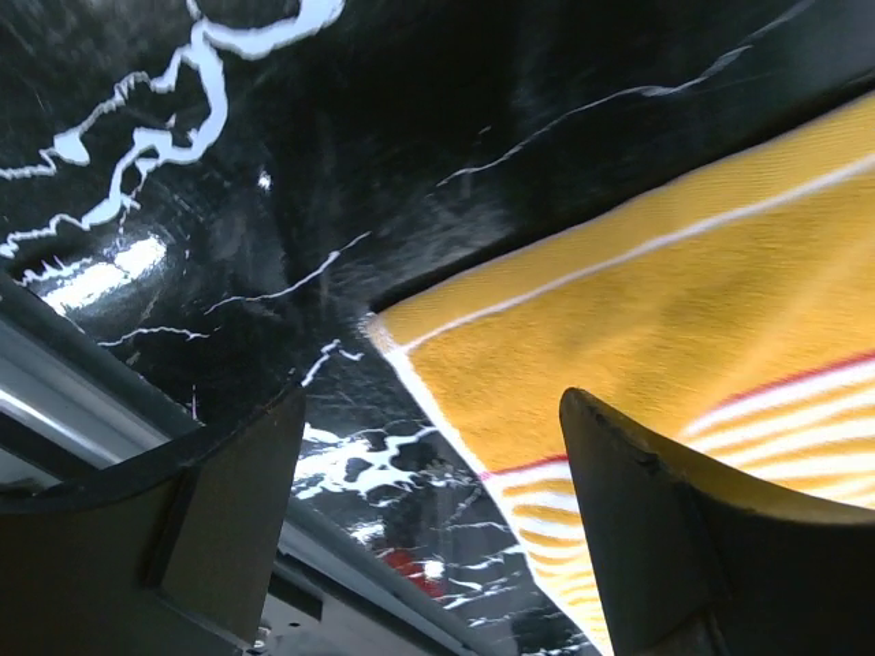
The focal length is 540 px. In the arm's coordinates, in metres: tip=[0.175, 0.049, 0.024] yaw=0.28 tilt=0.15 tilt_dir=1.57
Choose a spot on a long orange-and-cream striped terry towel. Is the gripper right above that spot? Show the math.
Long orange-and-cream striped terry towel: at (708, 306)
Spot straight below the gripper: (431, 359)
Gap right in the image ≈ 0.080 m
Gap up in the image ≈ 0.020 m
Image right, in the arm's axes = (cos(yaw), sin(yaw)) = (cos(0.28), sin(0.28)) = (0.961, 0.276)
Image up, in the arm's axes = (-sin(yaw), cos(yaw)) = (-0.276, 0.961)
Move = gap right * image right + gap up * image up = 0.080 * (0.961, 0.276) + 0.020 * (-0.276, 0.961) = (0.071, 0.041) m
Target = tip + move = (0.175, 0.049) + (0.071, 0.041) = (0.246, 0.090) m
Length of the move = sqrt(0.071^2 + 0.041^2) = 0.082 m
Lined up (within 0.02 m)? 0.082 >= 0.02, so no
